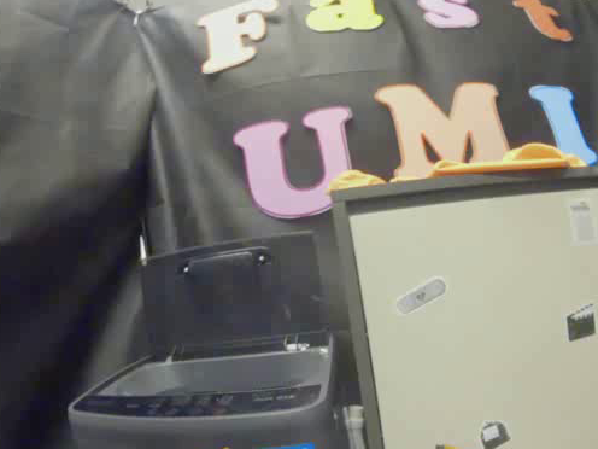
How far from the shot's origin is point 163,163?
0.959 m

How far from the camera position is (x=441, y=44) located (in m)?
0.955

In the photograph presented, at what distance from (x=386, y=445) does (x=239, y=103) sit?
96.0cm

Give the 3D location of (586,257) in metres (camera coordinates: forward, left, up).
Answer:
(0.356, -0.318, -0.028)

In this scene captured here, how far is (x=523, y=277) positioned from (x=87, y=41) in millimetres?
1077

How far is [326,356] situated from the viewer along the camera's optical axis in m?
0.599

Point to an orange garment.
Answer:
(511,161)

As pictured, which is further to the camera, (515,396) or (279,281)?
(279,281)

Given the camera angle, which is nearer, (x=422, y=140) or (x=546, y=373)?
(x=546, y=373)

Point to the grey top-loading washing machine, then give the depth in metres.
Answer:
[210, 438], 0.355 metres

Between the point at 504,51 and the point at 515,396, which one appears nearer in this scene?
the point at 515,396

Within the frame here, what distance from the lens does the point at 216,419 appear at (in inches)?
14.25

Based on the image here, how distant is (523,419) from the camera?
0.331 m

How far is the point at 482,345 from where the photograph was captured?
355 mm

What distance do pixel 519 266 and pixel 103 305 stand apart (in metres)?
0.769

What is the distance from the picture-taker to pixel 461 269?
37.2 cm

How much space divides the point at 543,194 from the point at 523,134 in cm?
62.7

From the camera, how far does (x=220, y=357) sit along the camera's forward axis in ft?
2.178

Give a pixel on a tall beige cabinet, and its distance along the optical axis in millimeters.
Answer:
[498,371], 347 millimeters

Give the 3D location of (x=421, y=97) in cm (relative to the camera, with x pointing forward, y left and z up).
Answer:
(91.6, -29.2, 37.7)
